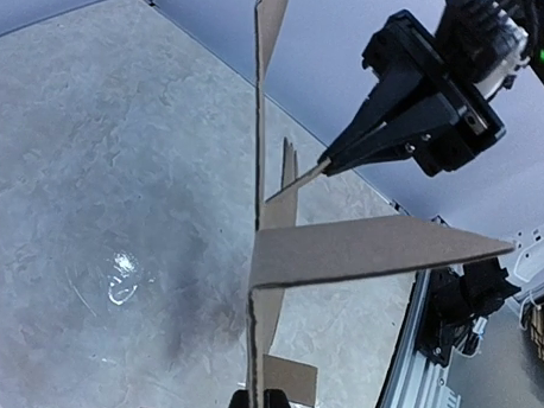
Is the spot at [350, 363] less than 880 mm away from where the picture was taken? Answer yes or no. yes
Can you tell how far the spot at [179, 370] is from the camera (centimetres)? 37.8 cm
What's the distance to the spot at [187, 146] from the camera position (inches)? 21.6 in
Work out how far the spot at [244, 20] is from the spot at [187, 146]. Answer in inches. 12.9 in
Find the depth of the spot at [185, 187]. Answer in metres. 0.507 m
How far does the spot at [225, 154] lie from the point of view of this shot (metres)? 0.576 m
